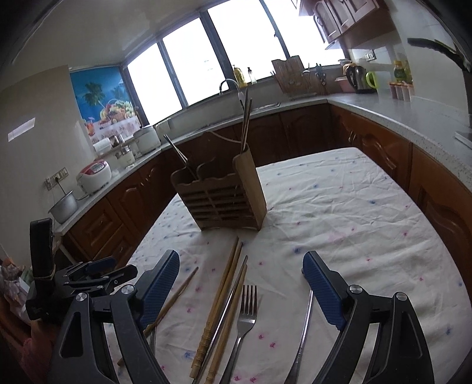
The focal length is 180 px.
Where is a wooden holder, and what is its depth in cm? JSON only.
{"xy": [227, 195], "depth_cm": 30.5}
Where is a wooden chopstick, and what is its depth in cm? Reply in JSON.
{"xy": [173, 300], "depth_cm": 24.5}
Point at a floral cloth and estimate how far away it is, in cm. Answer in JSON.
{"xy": [332, 203], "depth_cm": 30.8}
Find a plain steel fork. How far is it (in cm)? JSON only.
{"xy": [248, 314], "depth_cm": 19.5}
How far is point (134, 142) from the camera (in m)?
1.72
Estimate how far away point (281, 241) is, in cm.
28.1
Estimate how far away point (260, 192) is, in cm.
33.9
